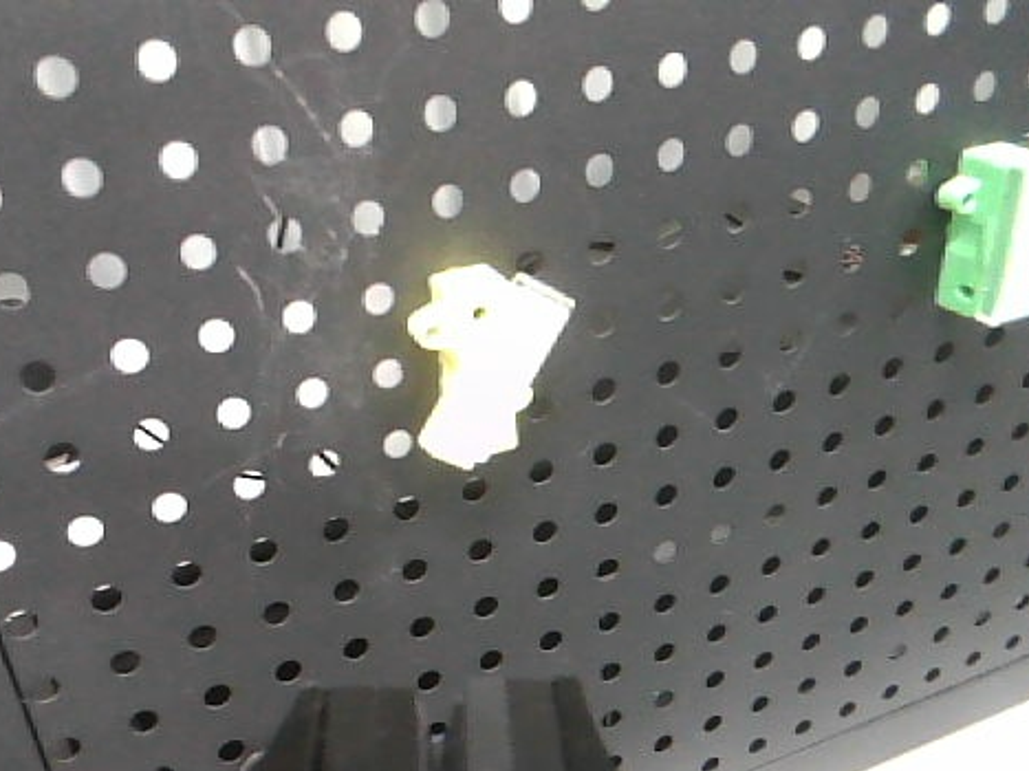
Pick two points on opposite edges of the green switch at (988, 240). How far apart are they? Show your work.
Real span ≈ 3.7 cm
Opposite edges: (972, 317), (1009, 144)
Span in the image = √((1009 - 972)² + (317 - 144)²) = 177 px
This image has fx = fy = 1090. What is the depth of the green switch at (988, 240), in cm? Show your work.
Distance from the camera = focal length × real span / span in the image = 1090 × 3.7 / 177 = 22.8 cm
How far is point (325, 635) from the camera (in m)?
0.236
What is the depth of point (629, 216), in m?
0.220
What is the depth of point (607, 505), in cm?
25.3
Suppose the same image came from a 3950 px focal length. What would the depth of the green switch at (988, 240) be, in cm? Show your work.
Distance from the camera = focal length × real span / span in the image = 3950 × 3.7 / 177 = 82.6 cm
